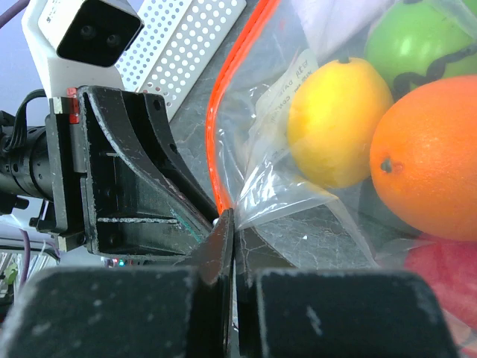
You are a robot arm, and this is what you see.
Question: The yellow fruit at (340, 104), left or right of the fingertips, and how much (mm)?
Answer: 57 to the right

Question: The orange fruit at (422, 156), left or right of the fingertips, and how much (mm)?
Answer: 82 to the right

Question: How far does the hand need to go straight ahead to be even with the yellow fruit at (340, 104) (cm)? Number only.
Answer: 4.9

